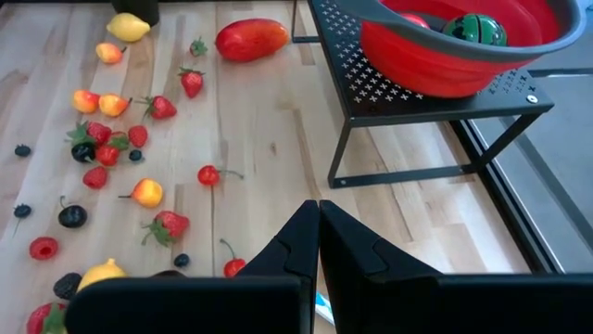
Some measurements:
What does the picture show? A dark gripper reaches over a light wooden surface scattered with small fruits, beside a black perforated stand holding a red and gray colander.
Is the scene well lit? The scene is brightly and fairly evenly lit, though the picture looks a little soft.
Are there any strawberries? Yes, there are several red strawberries on the wooden surface.
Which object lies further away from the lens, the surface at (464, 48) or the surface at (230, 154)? The surface at (230, 154).
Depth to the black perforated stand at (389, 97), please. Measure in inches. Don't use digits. Eleven inches.
